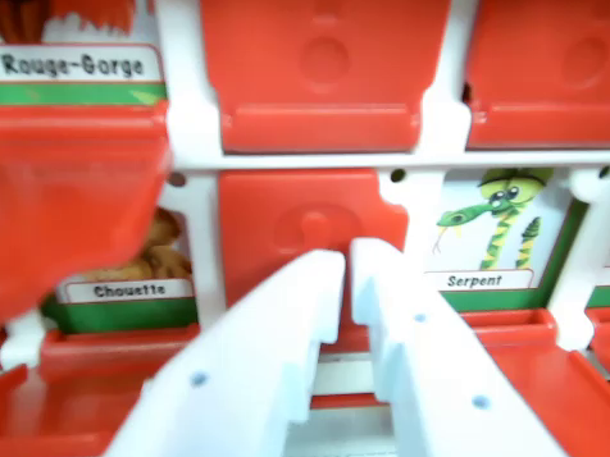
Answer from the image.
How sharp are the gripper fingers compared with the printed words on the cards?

The gripper fingers are blurry, while the printed words are clear enough to read.

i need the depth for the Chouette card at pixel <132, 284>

8.0 cm

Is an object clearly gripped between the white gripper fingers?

No, no object can clearly be seen gripped between the white fingers.

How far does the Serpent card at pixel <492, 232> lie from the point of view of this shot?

7.9 cm

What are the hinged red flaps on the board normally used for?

They are flipped up or down to show or hide the picture cards in a game.

